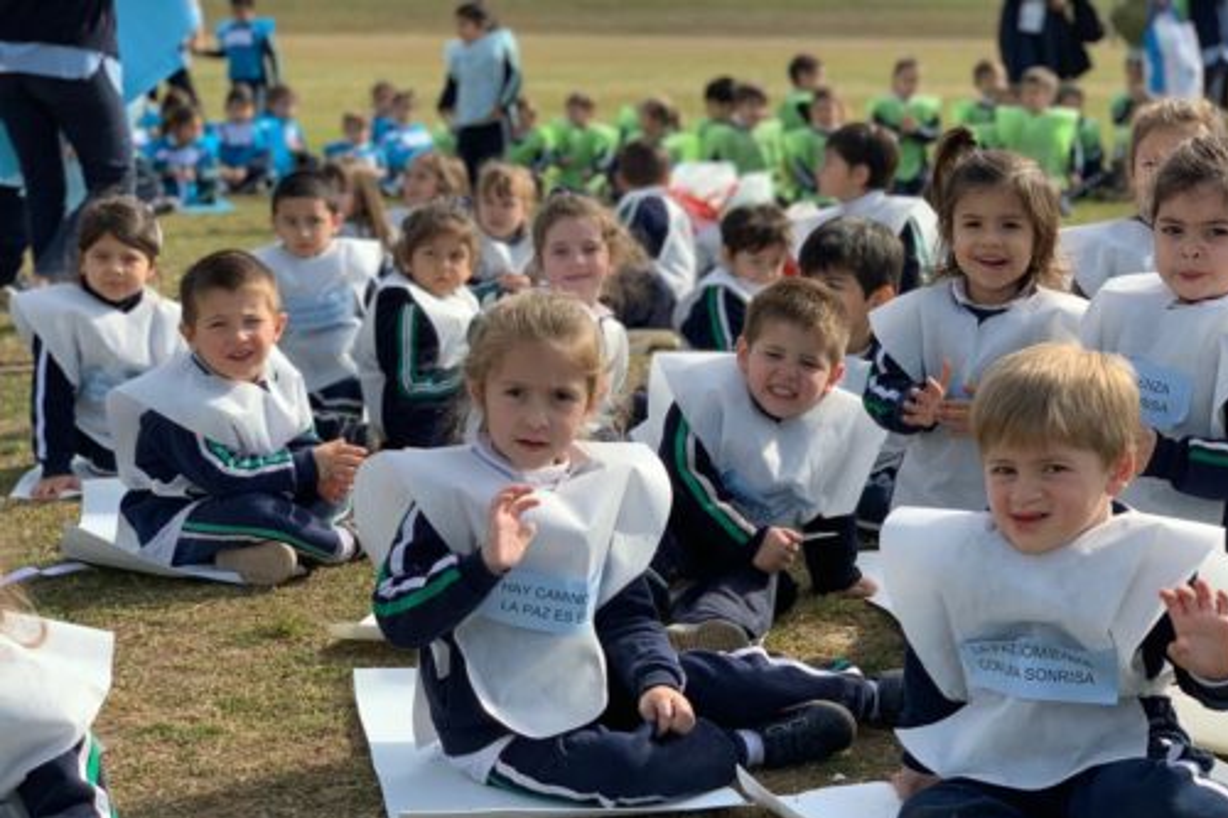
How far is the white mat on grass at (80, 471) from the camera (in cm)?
736.7
